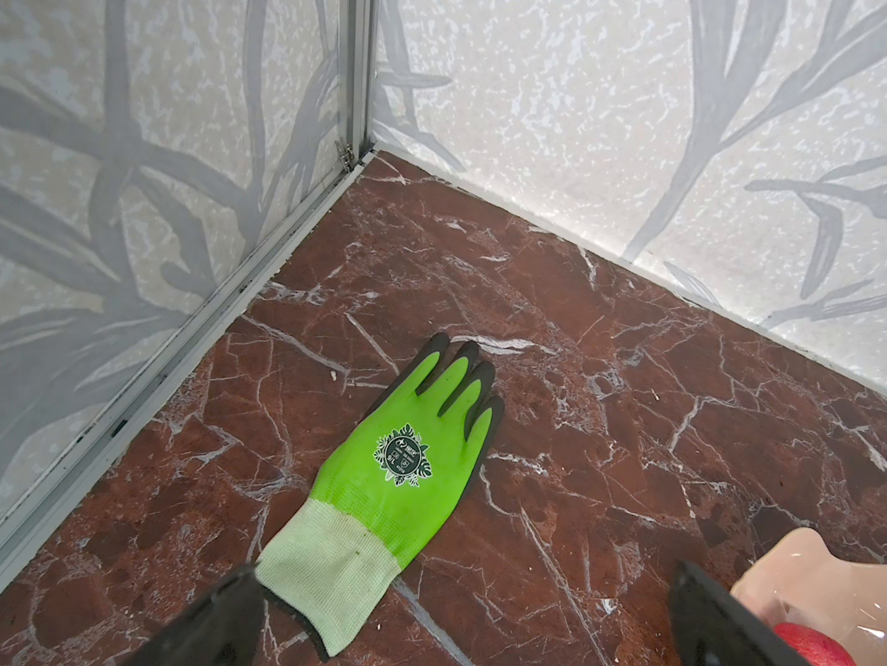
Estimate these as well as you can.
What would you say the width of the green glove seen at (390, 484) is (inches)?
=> about 3.7 inches
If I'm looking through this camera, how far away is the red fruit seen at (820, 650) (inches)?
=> about 11.5 inches
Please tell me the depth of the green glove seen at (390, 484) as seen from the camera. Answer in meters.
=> about 0.315 meters
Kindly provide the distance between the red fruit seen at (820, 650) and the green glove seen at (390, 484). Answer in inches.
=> about 12.7 inches
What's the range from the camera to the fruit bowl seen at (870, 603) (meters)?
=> about 0.333 meters
